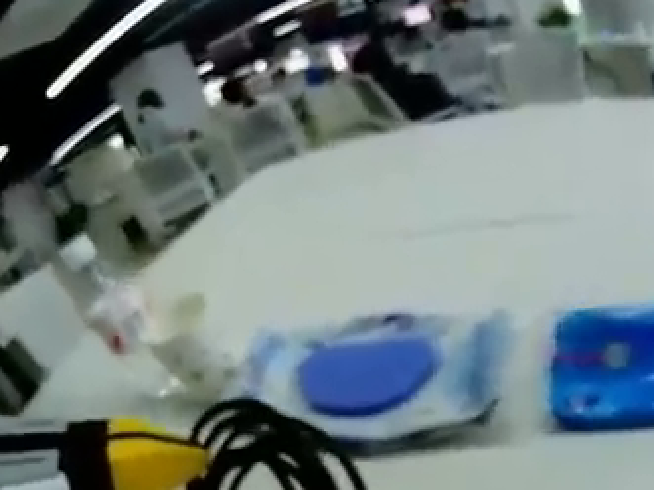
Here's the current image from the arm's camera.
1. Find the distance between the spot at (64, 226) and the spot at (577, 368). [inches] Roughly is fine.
234
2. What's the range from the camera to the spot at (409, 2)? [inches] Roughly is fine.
183
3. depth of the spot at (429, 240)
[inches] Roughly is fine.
18
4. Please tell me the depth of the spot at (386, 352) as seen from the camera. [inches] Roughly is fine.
12
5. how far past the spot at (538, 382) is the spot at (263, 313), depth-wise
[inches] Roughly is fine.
9
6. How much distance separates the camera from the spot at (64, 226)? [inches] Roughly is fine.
192
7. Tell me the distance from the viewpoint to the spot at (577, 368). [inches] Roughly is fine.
9
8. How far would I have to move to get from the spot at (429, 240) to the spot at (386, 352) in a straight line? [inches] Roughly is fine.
8
